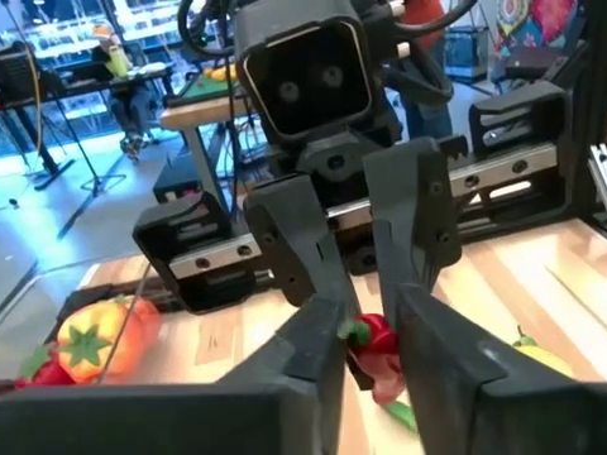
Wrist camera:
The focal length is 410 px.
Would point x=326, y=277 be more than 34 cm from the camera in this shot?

no

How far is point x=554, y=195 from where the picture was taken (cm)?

Roughly 18.4 cm.

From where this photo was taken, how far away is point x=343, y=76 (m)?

That's 0.163 m.

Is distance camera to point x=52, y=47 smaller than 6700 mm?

yes

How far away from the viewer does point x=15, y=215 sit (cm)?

Close to 357.3 cm.

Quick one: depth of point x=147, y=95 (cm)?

Point x=147, y=95 sits about 392.8 cm away.

